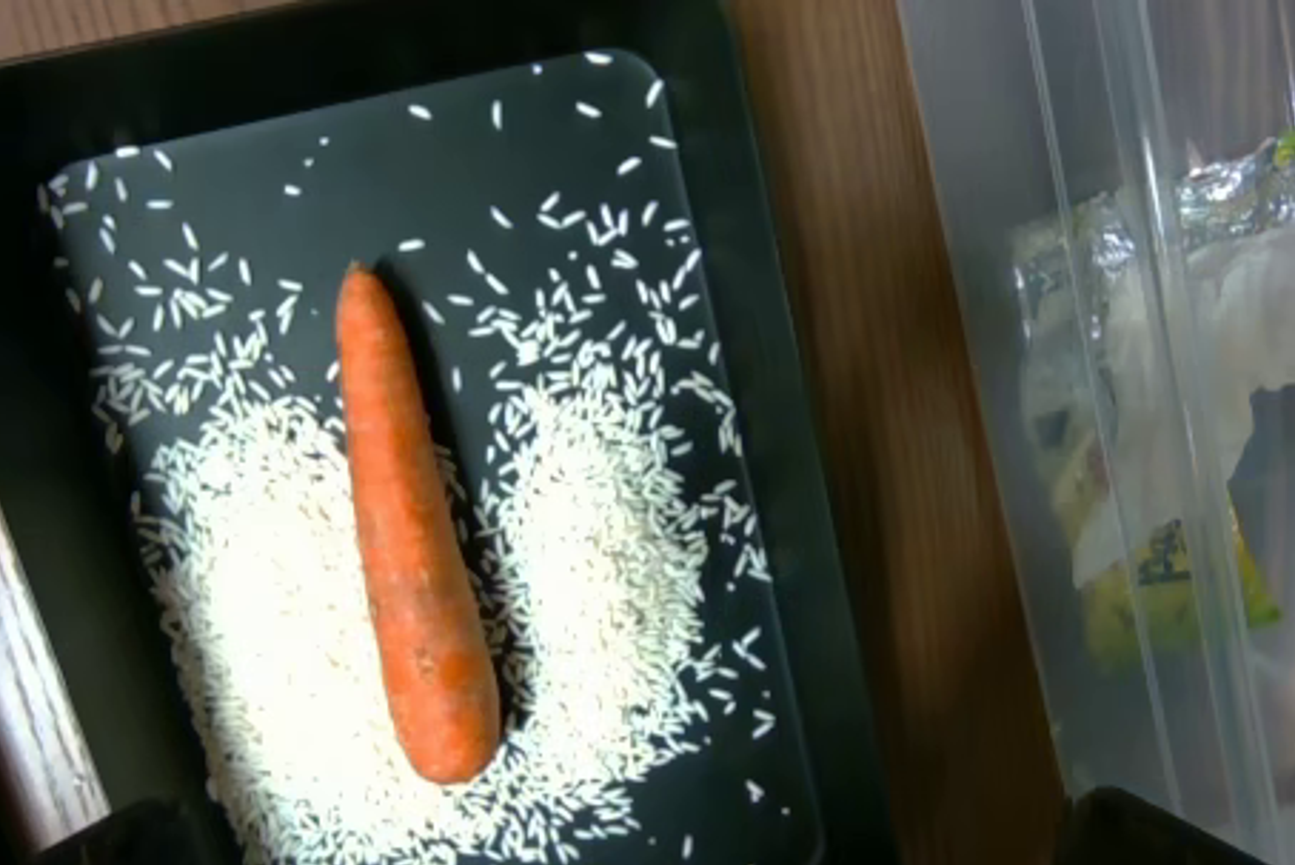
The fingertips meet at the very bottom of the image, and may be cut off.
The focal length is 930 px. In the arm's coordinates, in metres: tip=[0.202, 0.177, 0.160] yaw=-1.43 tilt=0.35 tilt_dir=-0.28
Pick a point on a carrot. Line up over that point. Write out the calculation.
Carrot: pixel (423, 603)
Going straight down, the gripper lands at: (527, 553)
Gap right in the picture ≈ -0.028 m
Gap up in the picture ≈ -0.009 m
Picture right, in the arm's axes = (cos(yaw), sin(yaw)) = (cos(-1.43), sin(-1.43)) = (0.140, -0.990)
Picture up, in the arm's axes = (-sin(yaw), cos(yaw)) = (0.990, 0.140)
Move = gap right × picture right + gap up × picture up = -0.028 × (0.140, -0.990) + (-0.009) × (0.990, 0.140) = (-0.013, 0.026) m
New position = tip + move = (0.202, 0.177) + (-0.013, 0.026) = (0.189, 0.203) m
Distance to move = √((-0.013)² + 0.026²) = 0.029 m
Lined up already (within 0.02 m)? 0.029 ≥ 0.02, so no
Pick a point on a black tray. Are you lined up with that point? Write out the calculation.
Black tray: pixel (9, 124)
Going straight down, the gripper lands at: (527, 553)
Gap right in the picture ≈ -0.121 m
Gap up in the picture ≈ 0.106 m
Picture right, in the arm's axes = (cos(yaw), sin(yaw)) = (cos(-1.43), sin(-1.43)) = (0.140, -0.990)
Picture up, in the arm's axes = (-sin(yaw), cos(yaw)) = (0.990, 0.140)
Move = gap right × picture right + gap up × picture up = -0.121 × (0.140, -0.990) + 0.106 × (0.990, 0.140) = (0.088, 0.135) m
New position = tip + move = (0.202, 0.177) + (0.088, 0.135) = (0.290, 0.312) m
Distance to move = √(0.088² + 0.135²) = 0.161 m
Lined up (within 0.02 m)? 0.161 ≥ 0.02, so no
